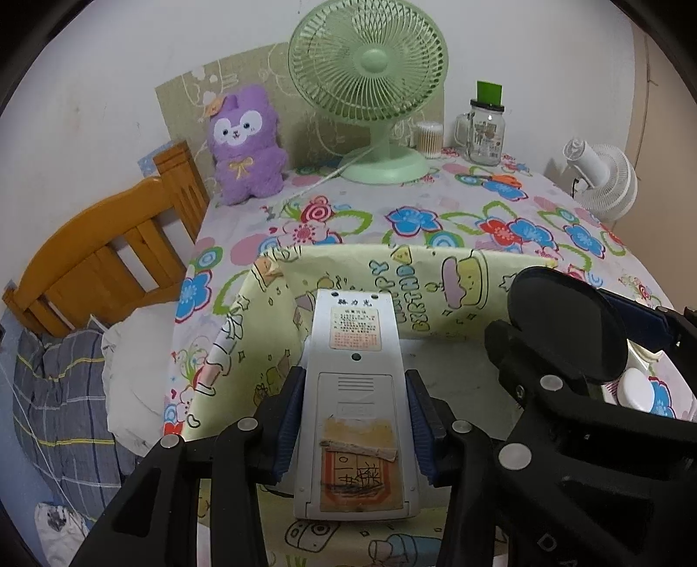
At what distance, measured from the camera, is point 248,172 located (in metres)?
0.390

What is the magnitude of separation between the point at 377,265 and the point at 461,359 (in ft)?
0.347

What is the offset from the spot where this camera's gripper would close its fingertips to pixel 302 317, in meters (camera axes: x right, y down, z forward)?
(-0.036, -0.025, 0.068)

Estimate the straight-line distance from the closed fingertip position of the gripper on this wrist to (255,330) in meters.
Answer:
0.062

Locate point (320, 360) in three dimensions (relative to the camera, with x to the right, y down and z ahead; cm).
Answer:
(-1.3, 2.4, 11.2)

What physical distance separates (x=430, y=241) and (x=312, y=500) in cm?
29.1

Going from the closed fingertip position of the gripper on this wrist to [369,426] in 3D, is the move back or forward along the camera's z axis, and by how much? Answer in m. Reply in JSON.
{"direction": "back", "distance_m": 0.039}

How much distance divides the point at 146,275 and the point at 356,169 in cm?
58.6

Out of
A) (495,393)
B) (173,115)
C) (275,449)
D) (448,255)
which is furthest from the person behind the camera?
(173,115)

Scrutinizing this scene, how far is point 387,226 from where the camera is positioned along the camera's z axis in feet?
1.083

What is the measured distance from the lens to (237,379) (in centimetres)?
12.9

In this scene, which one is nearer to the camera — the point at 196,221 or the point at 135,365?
the point at 135,365

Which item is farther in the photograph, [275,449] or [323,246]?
[323,246]

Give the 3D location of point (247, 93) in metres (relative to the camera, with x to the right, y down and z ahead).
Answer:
(-0.187, -0.378, 0.344)

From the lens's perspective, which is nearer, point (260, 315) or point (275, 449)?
point (275, 449)

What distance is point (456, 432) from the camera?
6.9cm

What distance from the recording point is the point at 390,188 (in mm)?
400

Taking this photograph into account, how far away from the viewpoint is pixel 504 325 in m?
0.091

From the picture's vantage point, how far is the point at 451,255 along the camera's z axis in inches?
5.82

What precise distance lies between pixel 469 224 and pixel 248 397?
32.6 centimetres

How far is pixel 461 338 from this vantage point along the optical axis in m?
0.196

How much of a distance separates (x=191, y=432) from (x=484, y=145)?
1.988 feet

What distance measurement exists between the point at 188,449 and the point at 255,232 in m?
0.342

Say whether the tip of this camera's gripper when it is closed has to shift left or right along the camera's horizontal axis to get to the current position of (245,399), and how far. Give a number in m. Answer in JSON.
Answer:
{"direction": "left", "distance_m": 0.057}

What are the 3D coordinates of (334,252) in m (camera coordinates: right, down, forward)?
(-0.010, -0.031, 0.158)

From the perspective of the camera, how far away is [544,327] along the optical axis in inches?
3.39

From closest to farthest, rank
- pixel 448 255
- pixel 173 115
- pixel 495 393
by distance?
pixel 448 255 → pixel 495 393 → pixel 173 115
